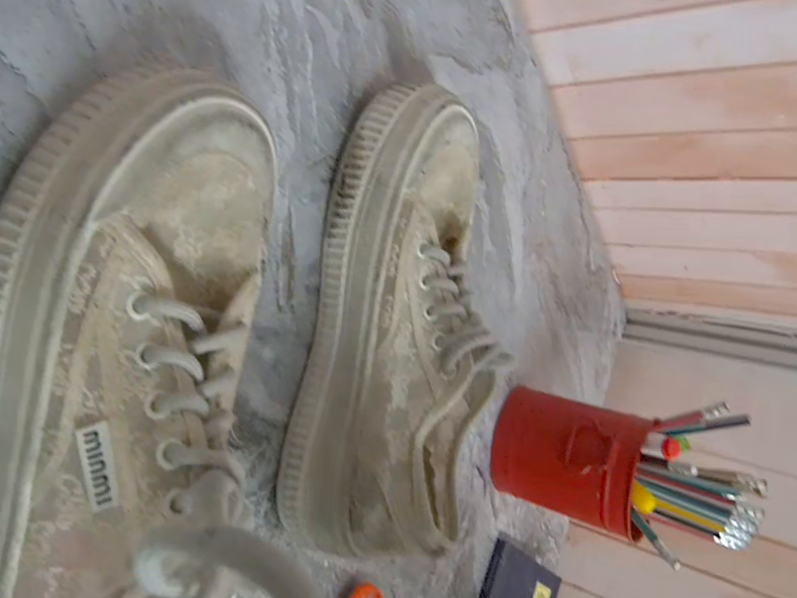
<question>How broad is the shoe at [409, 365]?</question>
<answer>The real-world width of the shoe at [409, 365] is close to 3.6 inches.</answer>
